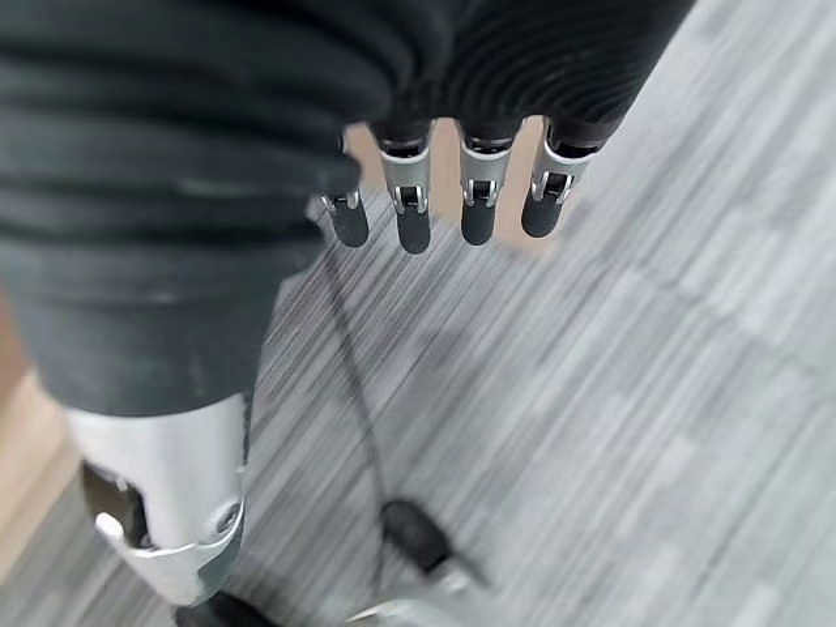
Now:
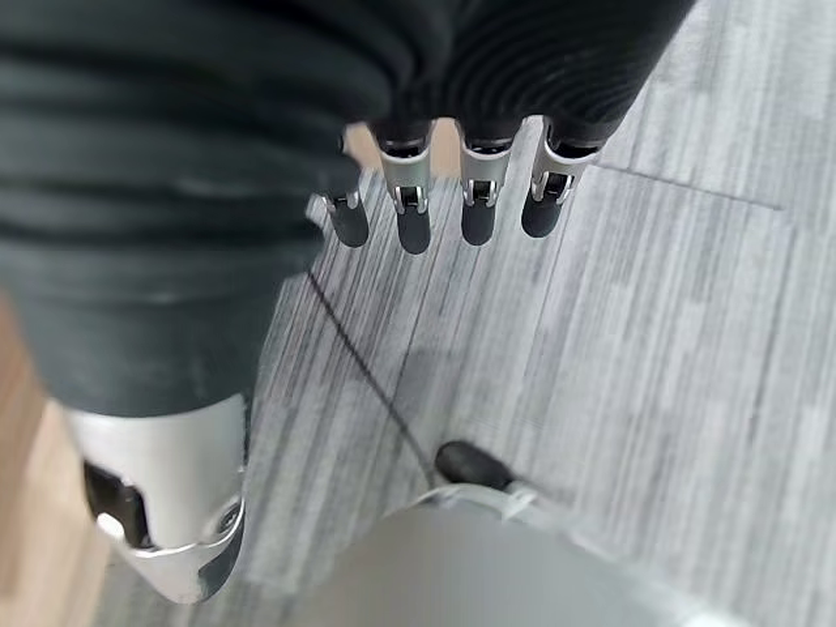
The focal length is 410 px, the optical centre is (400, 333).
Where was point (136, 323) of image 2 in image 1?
on the gripper
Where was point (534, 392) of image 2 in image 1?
[500, 474]
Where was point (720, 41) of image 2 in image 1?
[806, 190]
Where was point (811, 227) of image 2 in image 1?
[832, 408]
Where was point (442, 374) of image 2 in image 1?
[418, 425]
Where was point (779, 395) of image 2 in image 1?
[739, 561]
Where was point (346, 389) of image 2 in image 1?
[329, 404]
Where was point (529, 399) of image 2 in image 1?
[493, 478]
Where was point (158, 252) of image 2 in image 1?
on the gripper
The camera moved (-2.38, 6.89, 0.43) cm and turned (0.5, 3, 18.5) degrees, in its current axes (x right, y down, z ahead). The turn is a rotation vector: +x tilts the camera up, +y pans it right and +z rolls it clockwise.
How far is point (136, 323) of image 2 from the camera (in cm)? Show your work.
Same point in image 1: it moves with the camera, so can't triangulate
Depth ≈ 5.0 cm
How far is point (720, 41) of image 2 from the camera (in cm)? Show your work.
Same point in image 1: (806, 190)
Lens distortion: small
Corrected for the turn = (806, 190) rotated by (-0.5, -3, -18.5) degrees = (703, 88)
Disparity in y = 88 - 41 = 47 px
Pixels from centre = 88 - 333 = -245 px
Depth = (focal length · move down - pixels from centre · move ahead) / disparity = (410 · 6.89 - (-245) · 0.43) / 47 = (2824.9 - (-105.35)) / 47 = 2930.25 / 47 = 62.3 cm
